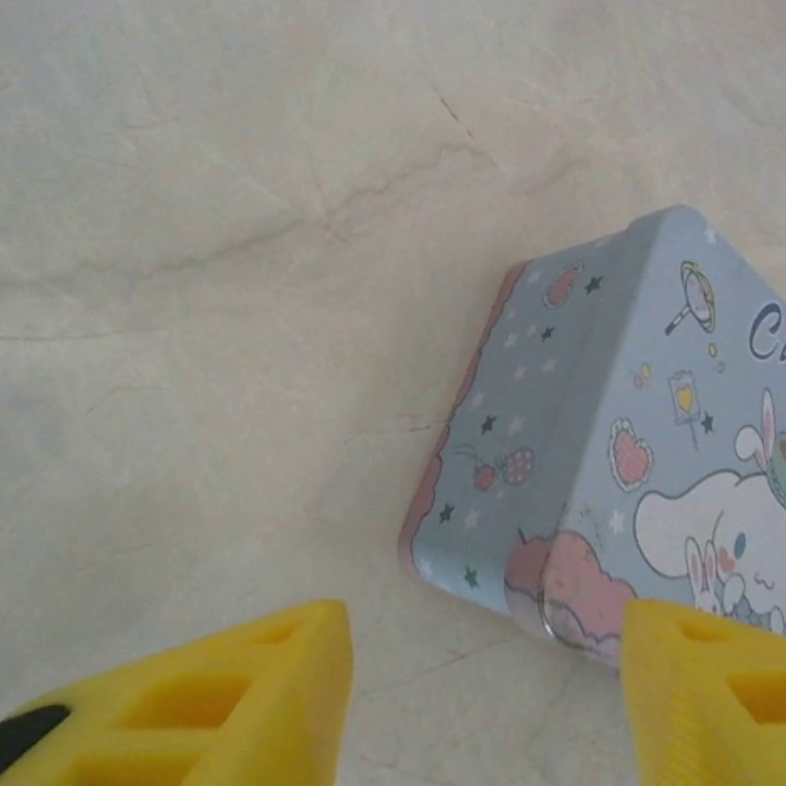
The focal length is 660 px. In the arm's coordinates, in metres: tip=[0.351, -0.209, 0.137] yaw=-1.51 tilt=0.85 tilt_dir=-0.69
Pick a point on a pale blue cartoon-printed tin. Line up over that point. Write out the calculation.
Pale blue cartoon-printed tin: pixel (655, 437)
Spot straight below the gripper: (229, 553)
Gap right in the image ≈ 0.088 m
Gap up in the image ≈ 0.031 m
Image right, in the arm's axes = (cos(yaw), sin(yaw)) = (cos(-1.51), sin(-1.51)) = (0.061, -0.998)
Image up, in the arm's axes = (-sin(yaw), cos(yaw)) = (0.998, 0.061)
Move = gap right × image right + gap up × image up = 0.088 × (0.061, -0.998) + 0.031 × (0.998, 0.061) = (0.036, -0.086) m
Target = tip + move = (0.351, -0.209) + (0.036, -0.086) = (0.387, -0.295) m
Distance to move = √(0.036² + (-0.086)²) = 0.093 m
Lined up to begin with (within 0.02 m)? 0.093 ≥ 0.02, so no
